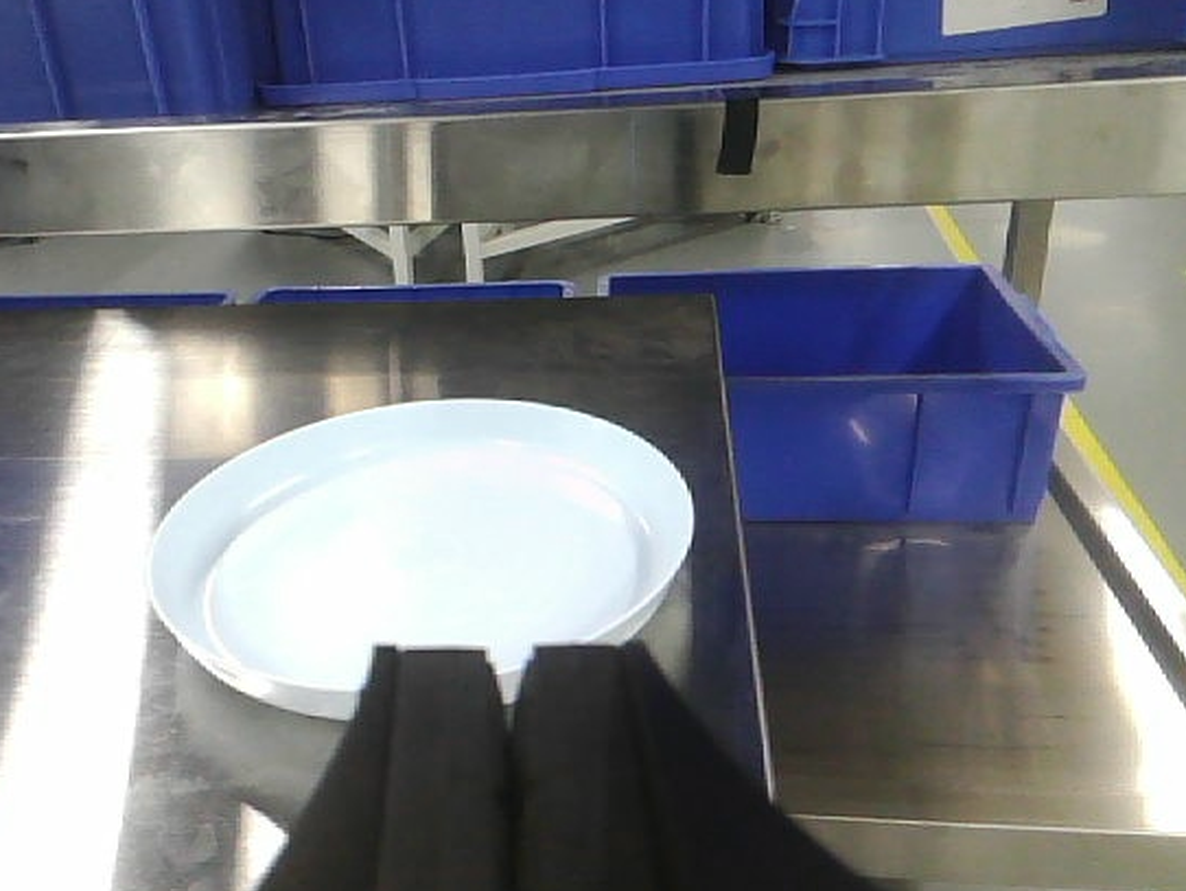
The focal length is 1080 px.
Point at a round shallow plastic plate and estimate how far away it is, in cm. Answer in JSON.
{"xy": [506, 528], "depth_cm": 39.4}
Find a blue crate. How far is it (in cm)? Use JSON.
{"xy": [893, 392], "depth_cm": 94.1}
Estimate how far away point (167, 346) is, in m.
0.581
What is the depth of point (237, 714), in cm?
31.6
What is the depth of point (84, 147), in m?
0.609
